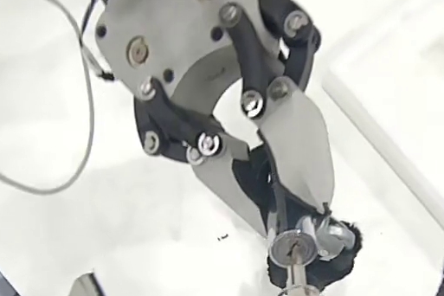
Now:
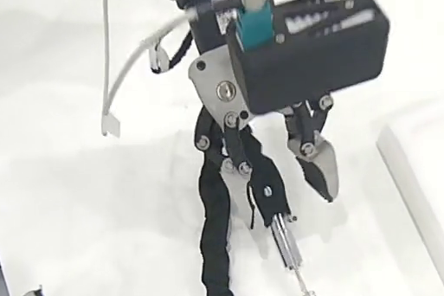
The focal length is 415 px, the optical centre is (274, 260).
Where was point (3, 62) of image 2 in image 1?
out of view
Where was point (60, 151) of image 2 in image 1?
[35, 182]
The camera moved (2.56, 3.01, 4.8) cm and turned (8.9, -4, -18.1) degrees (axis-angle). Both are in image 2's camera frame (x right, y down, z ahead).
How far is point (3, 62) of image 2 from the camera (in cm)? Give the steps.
In image 1: out of view, so can't triangulate
Depth ≈ 48.0 cm
